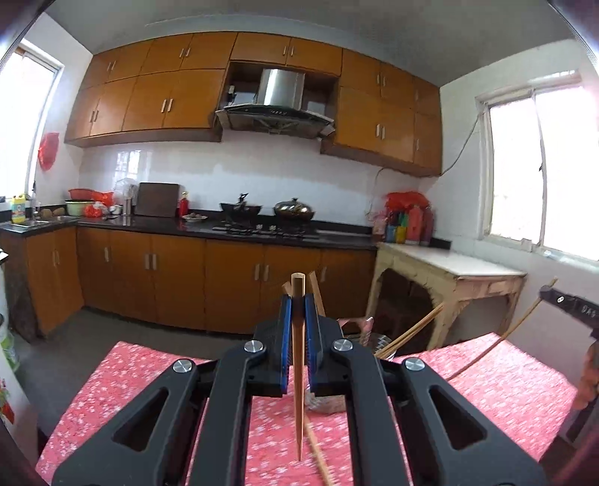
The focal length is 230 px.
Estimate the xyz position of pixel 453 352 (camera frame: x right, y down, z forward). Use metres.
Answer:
(0.456, 0.322, 0.511)

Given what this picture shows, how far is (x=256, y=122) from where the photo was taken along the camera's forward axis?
1.506 metres

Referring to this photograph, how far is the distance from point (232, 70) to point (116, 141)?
120.3 centimetres

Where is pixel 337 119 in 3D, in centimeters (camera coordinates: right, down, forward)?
(28.4, -90.3, 150.6)

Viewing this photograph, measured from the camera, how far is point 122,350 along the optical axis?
13.77 inches

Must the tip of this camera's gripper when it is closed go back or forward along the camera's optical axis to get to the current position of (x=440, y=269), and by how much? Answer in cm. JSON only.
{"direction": "forward", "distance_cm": 73.9}

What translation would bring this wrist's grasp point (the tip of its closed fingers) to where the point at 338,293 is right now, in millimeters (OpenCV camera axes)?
(268, 308, 1397)

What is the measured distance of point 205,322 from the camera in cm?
139.6

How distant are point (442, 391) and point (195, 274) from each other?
1.455m

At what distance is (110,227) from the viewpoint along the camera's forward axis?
1156 mm

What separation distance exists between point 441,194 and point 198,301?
2.139 meters

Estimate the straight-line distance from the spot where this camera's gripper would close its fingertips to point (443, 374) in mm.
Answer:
538

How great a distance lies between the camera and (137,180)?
1621mm

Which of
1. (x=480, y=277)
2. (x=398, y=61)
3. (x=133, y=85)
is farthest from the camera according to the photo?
(x=398, y=61)

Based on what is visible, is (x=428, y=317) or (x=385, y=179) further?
(x=385, y=179)

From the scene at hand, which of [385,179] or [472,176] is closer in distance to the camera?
[472,176]

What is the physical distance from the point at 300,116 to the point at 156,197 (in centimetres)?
129.6

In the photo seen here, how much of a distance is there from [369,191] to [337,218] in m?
0.410

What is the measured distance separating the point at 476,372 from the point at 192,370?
2.216 ft

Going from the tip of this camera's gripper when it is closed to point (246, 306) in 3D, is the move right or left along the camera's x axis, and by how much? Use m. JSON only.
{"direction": "left", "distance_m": 0.340}

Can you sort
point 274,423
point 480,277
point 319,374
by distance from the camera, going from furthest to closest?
point 480,277 > point 274,423 > point 319,374

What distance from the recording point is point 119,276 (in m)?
1.219

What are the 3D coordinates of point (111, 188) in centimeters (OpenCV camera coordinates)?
(-173.9, -50.8, 156.7)

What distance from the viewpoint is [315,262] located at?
1.454 meters

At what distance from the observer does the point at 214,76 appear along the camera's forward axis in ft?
4.210

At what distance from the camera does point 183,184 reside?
1.712 meters

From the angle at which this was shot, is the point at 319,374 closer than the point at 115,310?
Yes
